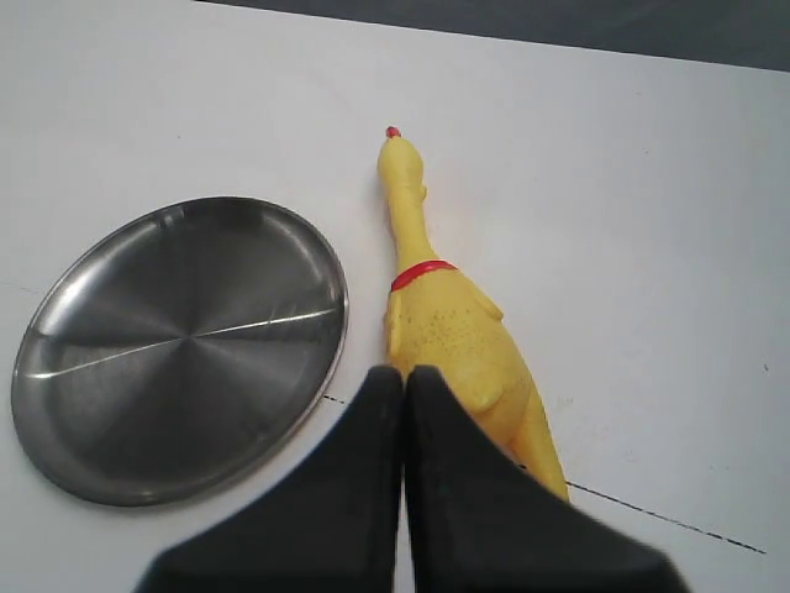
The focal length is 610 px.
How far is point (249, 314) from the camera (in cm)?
48.2
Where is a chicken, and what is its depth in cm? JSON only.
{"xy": [447, 324], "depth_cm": 37.5}
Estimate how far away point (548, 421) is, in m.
0.40
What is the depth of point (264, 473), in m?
0.41
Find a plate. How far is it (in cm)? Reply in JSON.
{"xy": [174, 347], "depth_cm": 47.6}
